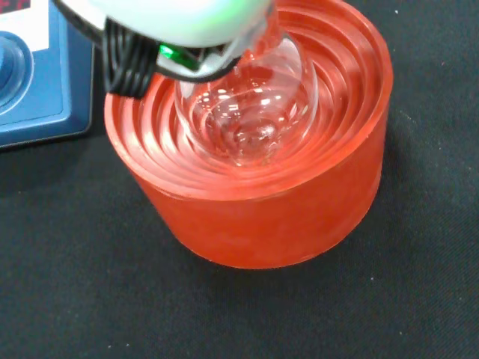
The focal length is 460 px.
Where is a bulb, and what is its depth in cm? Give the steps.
Pixel: (251, 116)
Edge pixels: (197, 145), (311, 60)
Span in the image = √((311 - 197)² + (145 - 60)²) = 142 px
Physical span ≈ 4.7 cm
Distance = focal length · physical span / span in the image = 460 · 4.7 / 142 = 15.2 cm
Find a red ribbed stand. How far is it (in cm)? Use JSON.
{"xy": [280, 213], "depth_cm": 13.3}
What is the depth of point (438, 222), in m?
0.16
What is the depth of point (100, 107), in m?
0.22
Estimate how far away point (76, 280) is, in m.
0.17
